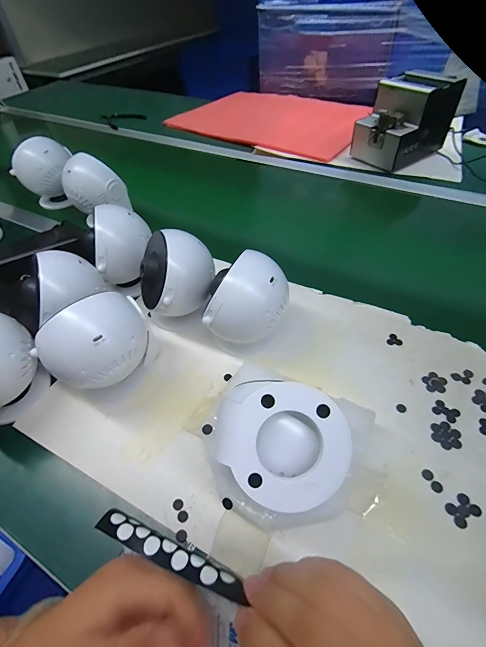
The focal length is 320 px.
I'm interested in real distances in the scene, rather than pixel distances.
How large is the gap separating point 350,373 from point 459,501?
0.509 ft

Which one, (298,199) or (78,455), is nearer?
(78,455)

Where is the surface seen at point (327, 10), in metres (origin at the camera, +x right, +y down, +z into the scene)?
(0.233, -0.863, 0.891)

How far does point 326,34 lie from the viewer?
3.017 ft

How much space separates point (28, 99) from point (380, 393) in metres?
1.661

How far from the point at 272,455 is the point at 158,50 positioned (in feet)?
7.640

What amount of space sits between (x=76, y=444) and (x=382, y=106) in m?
0.848

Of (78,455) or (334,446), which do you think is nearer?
(334,446)

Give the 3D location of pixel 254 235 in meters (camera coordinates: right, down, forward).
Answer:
(0.046, -0.345, 1.268)

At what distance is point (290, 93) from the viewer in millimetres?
1075

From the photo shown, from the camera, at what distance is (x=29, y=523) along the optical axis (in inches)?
12.10

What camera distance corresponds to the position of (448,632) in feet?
0.814

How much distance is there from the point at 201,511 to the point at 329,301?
0.303 metres

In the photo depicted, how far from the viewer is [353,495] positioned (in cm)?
29.8

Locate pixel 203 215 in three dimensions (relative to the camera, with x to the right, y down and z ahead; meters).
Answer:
(-0.158, -0.431, 1.288)

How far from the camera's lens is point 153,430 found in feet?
1.166

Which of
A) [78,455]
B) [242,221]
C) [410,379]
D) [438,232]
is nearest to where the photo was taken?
[78,455]

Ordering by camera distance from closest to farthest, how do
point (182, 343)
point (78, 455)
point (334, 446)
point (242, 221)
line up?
point (334, 446) < point (78, 455) < point (182, 343) < point (242, 221)

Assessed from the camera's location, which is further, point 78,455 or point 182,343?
point 182,343

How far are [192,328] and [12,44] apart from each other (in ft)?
6.576

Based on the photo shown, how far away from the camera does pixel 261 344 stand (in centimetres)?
41.5

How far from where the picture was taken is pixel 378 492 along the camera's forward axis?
0.300 metres

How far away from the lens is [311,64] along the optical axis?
3.226 feet
